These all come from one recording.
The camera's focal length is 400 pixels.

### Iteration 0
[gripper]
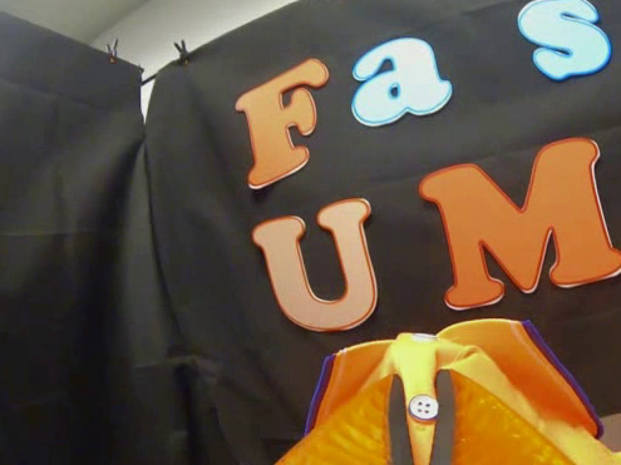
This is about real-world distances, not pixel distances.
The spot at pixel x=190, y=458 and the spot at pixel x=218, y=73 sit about 1.413 metres from each other.
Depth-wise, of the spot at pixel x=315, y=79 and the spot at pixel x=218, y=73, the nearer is the spot at pixel x=315, y=79.
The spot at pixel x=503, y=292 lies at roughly 0.816 metres from the camera.

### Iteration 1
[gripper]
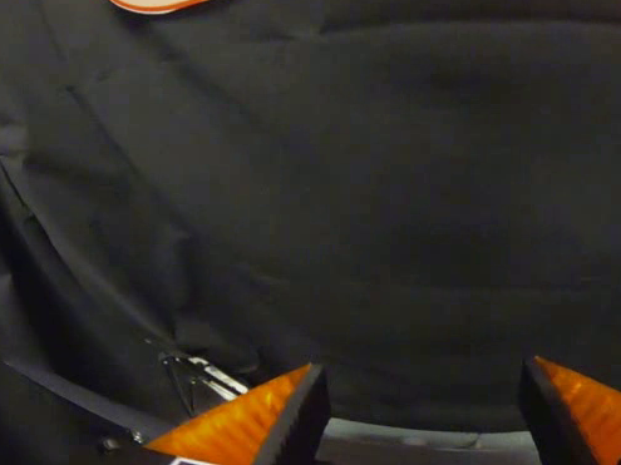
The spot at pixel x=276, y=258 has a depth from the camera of 0.565 metres.
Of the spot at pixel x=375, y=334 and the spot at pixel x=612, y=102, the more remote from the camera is the spot at pixel x=375, y=334.
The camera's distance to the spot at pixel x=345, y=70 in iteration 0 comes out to 1.036 metres.
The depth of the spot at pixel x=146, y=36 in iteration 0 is 2.032 metres.
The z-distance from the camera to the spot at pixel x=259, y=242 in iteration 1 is 0.554 metres.
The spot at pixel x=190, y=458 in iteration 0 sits 0.996 metres from the camera.
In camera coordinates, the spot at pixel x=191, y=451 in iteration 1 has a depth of 0.095 metres.
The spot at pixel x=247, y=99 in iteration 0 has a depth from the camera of 1.191 metres.
